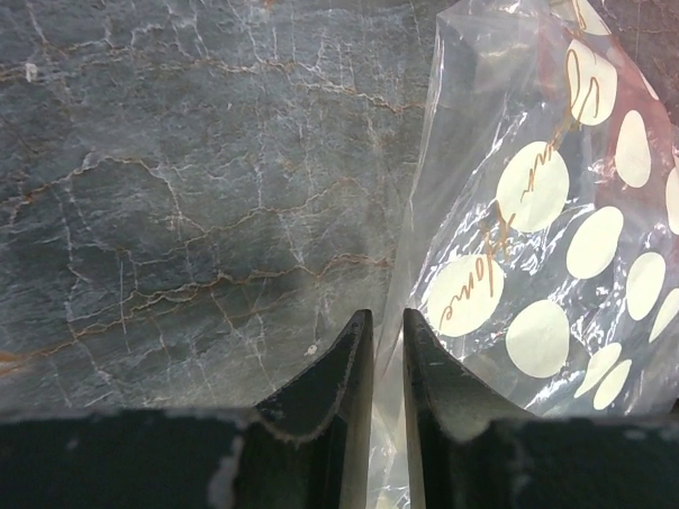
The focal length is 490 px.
- Please estimate how far the surface at (14,257) lies from the surface at (678,299).
A) 29 in
B) 50 in
C) 9 in
D) 17 in
- C
- Is it the case that the surface at (500,29) is closer to the camera than the surface at (83,298)?
A) No
B) Yes
- A
- Measure how far the surface at (144,50) and the surface at (236,111) are from each other. Answer in inches. No need to be exact.
- 1 in
- How far into the scene is the surface at (14,257), counting from the camera? Answer in inches. No need to be exact.
- 4 in
- Say which is more distant from the camera: the surface at (678,299) or the surface at (477,273).
A) the surface at (678,299)
B) the surface at (477,273)
- A
- Quick one: depth of the surface at (236,111)? Answer in inches. No need to be exact.
- 5 in
- Find the distance between the surface at (144,50) and the camera.
A) 2 in
B) 5 in
C) 10 in
- B
- What's the straight distance from the surface at (83,298) over to the surface at (477,273)?
A) 4 in
B) 9 in
C) 2 in
- A
